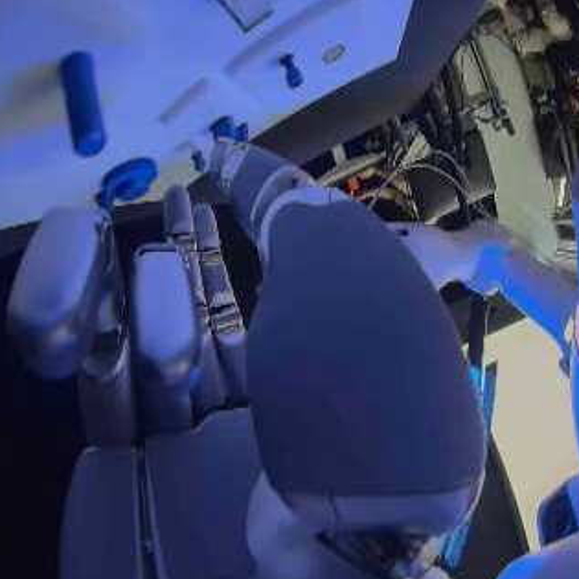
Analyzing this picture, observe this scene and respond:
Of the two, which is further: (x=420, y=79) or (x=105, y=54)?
(x=420, y=79)

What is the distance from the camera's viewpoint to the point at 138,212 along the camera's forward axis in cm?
34.6

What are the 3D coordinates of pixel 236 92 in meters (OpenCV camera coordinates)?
(-0.044, -0.135, 0.182)

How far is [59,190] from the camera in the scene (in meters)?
0.156

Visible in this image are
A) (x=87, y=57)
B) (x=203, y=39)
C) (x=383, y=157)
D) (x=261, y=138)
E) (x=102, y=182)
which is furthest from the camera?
(x=383, y=157)

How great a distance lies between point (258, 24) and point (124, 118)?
0.372 feet

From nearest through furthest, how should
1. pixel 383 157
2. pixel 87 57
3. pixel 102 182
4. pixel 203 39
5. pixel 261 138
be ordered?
pixel 87 57 < pixel 203 39 < pixel 102 182 < pixel 261 138 < pixel 383 157

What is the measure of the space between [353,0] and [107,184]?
0.828ft

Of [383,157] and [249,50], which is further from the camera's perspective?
[383,157]

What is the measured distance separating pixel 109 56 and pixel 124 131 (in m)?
0.076

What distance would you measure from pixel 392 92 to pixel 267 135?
0.254 m

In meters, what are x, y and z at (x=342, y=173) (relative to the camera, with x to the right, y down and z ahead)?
(0.373, -0.629, 1.609)

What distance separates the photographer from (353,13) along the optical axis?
13.9 centimetres

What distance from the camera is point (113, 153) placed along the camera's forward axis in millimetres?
166

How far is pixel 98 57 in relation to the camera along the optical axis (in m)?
0.080

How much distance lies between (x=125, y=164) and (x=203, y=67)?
0.387 feet

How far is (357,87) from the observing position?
291 millimetres

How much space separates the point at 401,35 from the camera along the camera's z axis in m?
0.192

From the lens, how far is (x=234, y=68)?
0.499ft

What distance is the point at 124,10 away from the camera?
67 millimetres

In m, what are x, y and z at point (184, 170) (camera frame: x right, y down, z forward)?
(-0.136, -0.124, 0.290)

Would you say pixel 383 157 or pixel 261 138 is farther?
pixel 383 157

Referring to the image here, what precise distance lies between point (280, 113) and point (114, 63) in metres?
0.210
